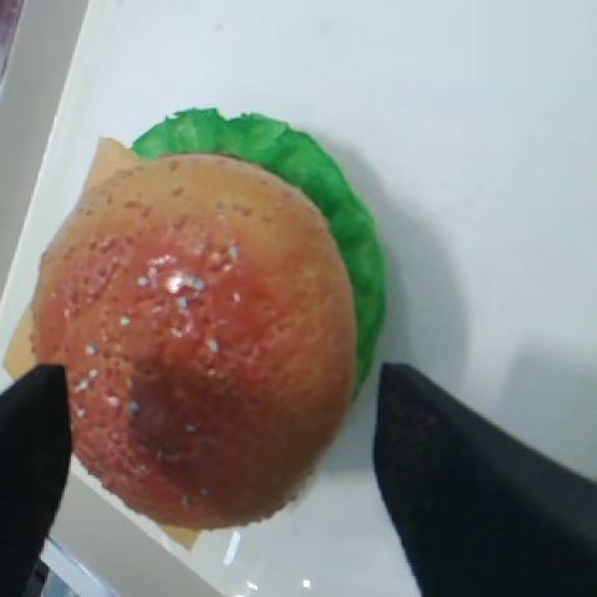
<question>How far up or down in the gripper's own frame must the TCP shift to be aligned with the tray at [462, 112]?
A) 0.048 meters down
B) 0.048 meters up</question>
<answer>B</answer>
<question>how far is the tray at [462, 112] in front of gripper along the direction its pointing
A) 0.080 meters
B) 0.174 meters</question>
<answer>A</answer>
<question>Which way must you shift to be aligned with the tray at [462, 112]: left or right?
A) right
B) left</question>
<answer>A</answer>
